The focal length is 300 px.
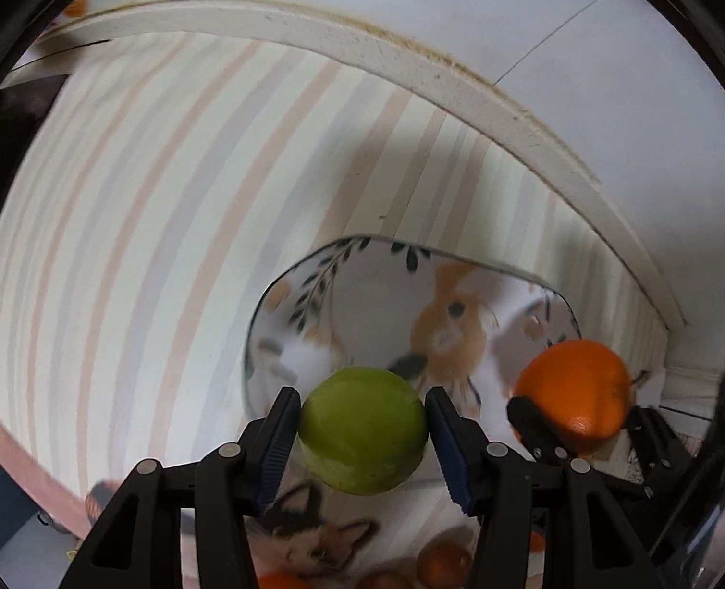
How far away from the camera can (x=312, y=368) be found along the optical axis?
180 mm

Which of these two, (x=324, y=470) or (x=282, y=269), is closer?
(x=324, y=470)

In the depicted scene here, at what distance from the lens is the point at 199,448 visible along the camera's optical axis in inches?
6.58

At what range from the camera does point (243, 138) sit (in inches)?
7.14

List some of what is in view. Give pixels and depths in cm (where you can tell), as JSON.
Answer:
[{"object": "striped tablecloth", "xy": [143, 238], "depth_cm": 16.4}, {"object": "white ledge", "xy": [455, 80], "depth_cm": 18.1}, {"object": "cat-patterned mat", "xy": [310, 541], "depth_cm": 18.0}, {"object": "white wall", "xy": [599, 84]}, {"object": "plate", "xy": [310, 316], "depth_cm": 17.9}, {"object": "green apple", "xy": [363, 429], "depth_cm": 9.0}]

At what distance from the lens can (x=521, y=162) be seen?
9.33 inches

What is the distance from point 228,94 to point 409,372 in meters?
0.255

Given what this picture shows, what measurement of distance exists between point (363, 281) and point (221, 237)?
0.099 metres

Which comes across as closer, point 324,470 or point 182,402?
point 324,470

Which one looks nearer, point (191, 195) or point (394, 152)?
point (191, 195)

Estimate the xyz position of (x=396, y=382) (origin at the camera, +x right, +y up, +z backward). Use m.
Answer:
(0.013, -0.032, -0.105)

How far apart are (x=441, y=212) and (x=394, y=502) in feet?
0.772

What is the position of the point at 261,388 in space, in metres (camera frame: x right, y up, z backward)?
(-0.059, -0.054, -0.157)

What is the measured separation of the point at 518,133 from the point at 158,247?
29.8 cm

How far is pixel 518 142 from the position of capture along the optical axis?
0.215m

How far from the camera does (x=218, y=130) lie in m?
0.177

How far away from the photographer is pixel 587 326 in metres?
0.250

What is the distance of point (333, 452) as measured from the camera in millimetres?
91
